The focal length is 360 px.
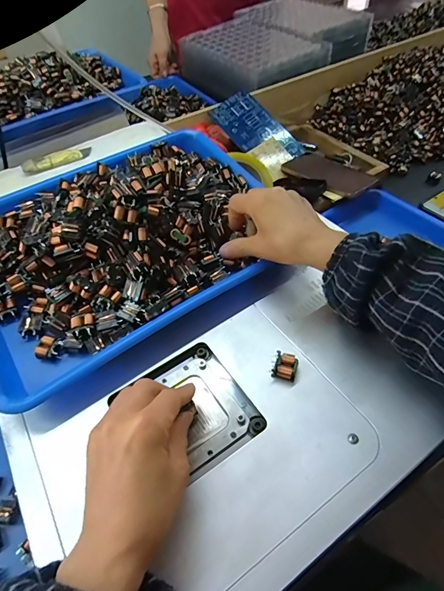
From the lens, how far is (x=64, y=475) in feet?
0.87

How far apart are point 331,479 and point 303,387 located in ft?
0.22

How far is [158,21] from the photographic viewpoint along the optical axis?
101.6 cm

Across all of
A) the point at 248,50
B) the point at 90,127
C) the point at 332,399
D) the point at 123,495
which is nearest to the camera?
the point at 123,495

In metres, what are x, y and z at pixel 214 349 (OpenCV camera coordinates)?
(-0.007, 0.049, 0.321)

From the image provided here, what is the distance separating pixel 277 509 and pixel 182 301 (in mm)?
180

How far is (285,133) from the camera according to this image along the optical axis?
2.377 ft

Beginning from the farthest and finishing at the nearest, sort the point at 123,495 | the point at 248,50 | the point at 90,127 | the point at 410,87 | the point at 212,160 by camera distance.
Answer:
the point at 248,50
the point at 410,87
the point at 90,127
the point at 212,160
the point at 123,495

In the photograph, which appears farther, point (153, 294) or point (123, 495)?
point (153, 294)

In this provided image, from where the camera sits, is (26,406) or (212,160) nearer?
(26,406)

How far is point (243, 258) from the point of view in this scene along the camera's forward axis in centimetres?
36.1

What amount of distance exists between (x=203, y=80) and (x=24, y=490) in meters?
1.04

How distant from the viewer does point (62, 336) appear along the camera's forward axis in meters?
0.32

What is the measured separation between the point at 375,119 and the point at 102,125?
548 mm

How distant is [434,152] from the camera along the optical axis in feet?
2.37

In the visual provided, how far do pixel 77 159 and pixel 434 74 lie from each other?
0.75m

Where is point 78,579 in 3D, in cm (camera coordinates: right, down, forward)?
(-7.4, 14.6, 18.5)

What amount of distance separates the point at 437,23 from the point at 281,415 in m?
1.34

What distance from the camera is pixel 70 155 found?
0.50 metres

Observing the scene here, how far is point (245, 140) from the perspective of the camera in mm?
706

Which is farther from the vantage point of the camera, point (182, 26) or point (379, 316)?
point (182, 26)

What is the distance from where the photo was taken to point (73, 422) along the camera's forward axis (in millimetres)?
295

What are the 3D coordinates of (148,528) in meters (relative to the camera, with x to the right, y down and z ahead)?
(-0.040, 0.128, 0.197)
